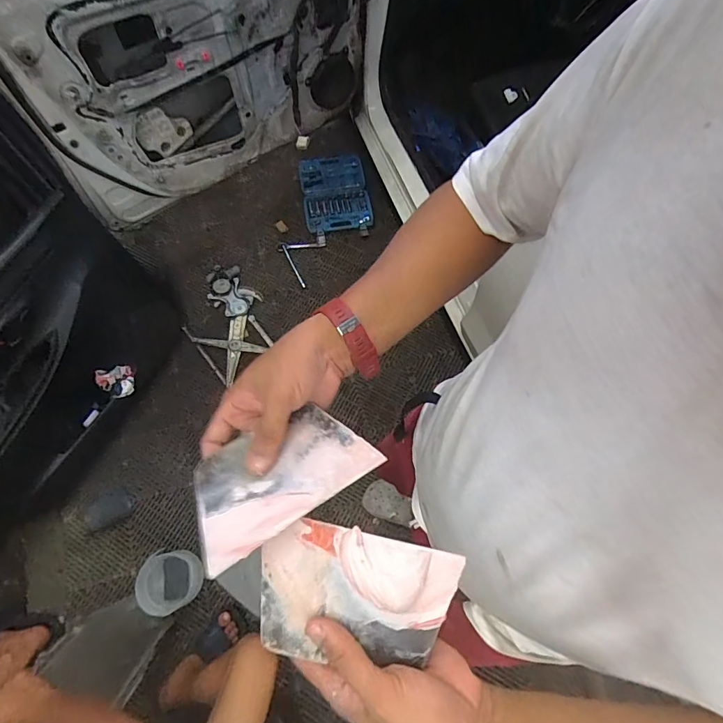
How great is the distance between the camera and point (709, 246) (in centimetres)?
19.3

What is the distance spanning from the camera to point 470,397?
38.4 centimetres

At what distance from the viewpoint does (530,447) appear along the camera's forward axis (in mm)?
300

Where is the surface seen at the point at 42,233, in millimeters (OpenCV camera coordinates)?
(-853, -342, 1065)

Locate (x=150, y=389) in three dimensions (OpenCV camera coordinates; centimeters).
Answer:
(-73.7, 9.5, 144.3)

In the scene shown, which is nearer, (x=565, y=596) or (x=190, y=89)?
(x=565, y=596)

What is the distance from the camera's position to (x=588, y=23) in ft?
3.786

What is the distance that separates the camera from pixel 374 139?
151.1 centimetres

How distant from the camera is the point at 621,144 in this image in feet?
0.807

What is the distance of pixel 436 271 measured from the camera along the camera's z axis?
15.71 inches

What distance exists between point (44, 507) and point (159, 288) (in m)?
0.743

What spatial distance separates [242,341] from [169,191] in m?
0.558

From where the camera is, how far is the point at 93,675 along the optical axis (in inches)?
39.19

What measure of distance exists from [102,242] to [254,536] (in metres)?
1.277

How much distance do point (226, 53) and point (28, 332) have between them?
930 mm

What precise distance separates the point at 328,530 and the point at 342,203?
5.356 feet

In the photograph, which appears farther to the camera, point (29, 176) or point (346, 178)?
point (346, 178)

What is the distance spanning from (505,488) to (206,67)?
4.319ft

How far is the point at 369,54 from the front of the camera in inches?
55.44

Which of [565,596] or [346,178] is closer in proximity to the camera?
[565,596]

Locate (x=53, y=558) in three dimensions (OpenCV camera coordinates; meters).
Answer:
(-0.925, 0.587, 1.257)

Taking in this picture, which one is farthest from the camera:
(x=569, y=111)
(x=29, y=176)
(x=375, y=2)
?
(x=375, y=2)

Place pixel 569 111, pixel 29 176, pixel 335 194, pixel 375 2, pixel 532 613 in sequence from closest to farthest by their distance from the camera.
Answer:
pixel 569 111 < pixel 532 613 < pixel 29 176 < pixel 375 2 < pixel 335 194
